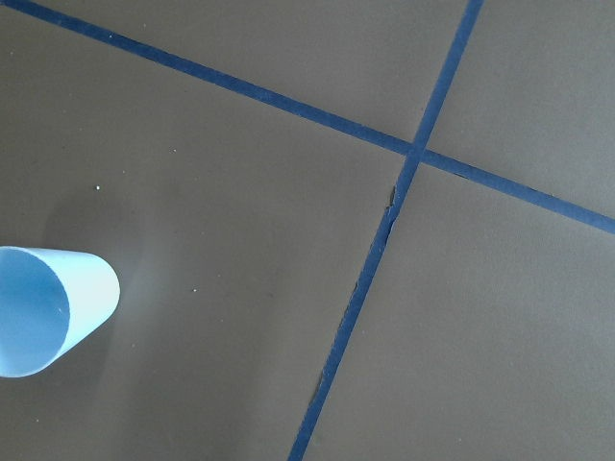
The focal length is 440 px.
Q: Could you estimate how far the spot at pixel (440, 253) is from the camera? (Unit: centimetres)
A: Approximately 32.5 cm
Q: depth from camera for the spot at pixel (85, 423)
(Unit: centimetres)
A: Approximately 33.9 cm
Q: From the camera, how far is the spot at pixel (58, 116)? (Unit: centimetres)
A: Approximately 33.5 cm
